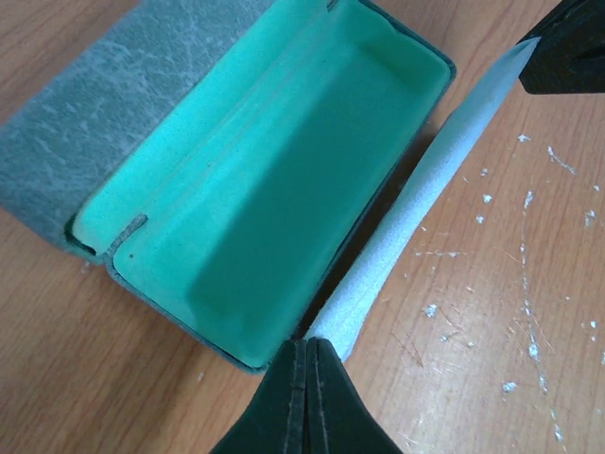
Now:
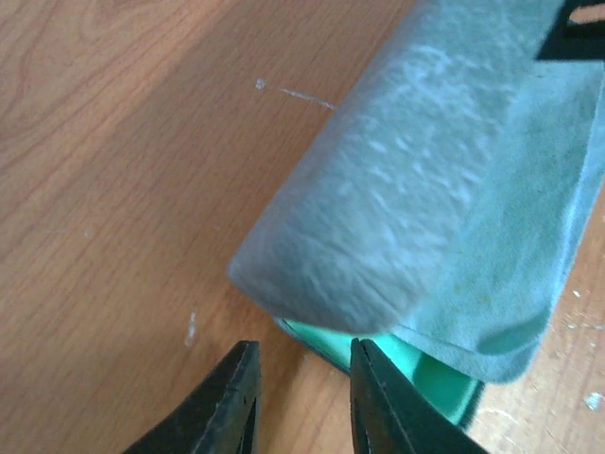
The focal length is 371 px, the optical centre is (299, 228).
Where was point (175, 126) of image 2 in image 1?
hidden
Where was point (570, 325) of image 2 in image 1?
[417, 253]
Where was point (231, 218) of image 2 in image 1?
hidden
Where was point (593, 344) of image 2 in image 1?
[434, 267]
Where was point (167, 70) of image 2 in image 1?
[66, 40]
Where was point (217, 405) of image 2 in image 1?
on the gripper
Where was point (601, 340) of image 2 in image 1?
[441, 264]
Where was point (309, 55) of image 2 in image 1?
hidden
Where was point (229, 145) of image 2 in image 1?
hidden
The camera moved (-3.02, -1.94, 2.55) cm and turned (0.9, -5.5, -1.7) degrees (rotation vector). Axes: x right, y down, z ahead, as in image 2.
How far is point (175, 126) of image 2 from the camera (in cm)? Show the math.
In image 1: hidden, so can't triangulate
Estimated depth ≈ 12.9 cm
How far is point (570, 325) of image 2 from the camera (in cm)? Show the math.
In image 1: (417, 253)
Lens distortion: small
Corrected for the turn = (417, 253) rotated by (-0.9, 5.5, 1.7) degrees = (457, 264)
Disparity in x = 457 − 570 = -113 px
Pixels from centre = 457 − 299 = 158 px
Depth = (focal length × move right − pixels from centre × move ahead) / disparity = (371 × (-3.02) − 158 × 2.55) / (-113) = (-1120.42 − 402.9) / (-113) = -1523.32 / (-113) = 13.5 cm
